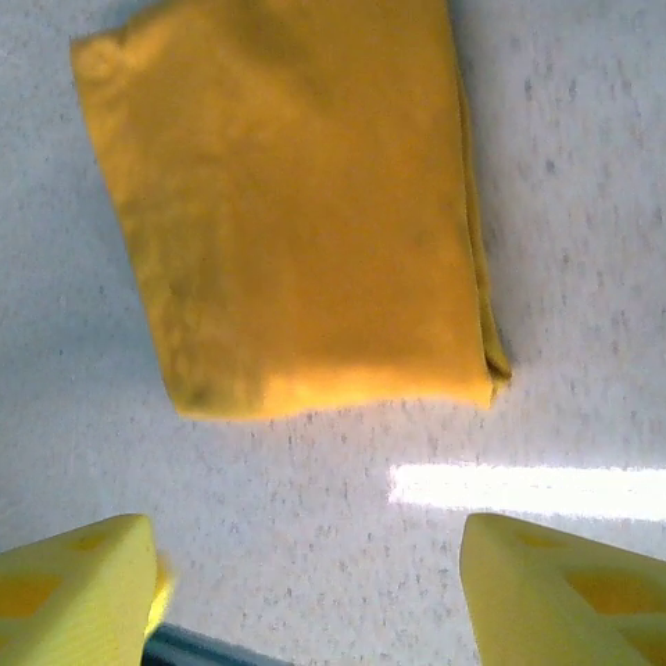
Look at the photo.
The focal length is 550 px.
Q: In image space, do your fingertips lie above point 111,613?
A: yes
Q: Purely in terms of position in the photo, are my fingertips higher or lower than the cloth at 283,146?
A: lower
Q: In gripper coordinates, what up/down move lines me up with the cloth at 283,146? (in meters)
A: up by 0.041 m
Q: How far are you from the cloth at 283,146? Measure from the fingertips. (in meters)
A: 0.198 m
